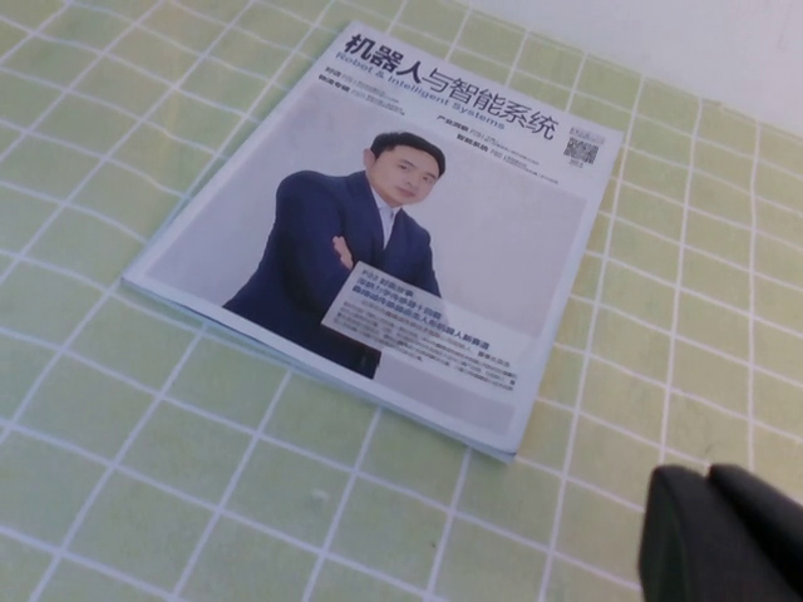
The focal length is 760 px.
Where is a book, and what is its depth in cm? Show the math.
Pixel: (392, 235)
Edges: (235, 151), (567, 299)
Size in pixels = sqrt((567 - 235)^2 + (299 - 151)^2) = 363 px
True size ≈ 21.2 cm
Distance from the camera = focal length * true size / size in pixels = 760 * 21.2 / 363 = 44.4 cm
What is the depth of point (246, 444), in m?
0.342
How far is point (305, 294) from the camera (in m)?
0.397
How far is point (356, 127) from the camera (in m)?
0.484
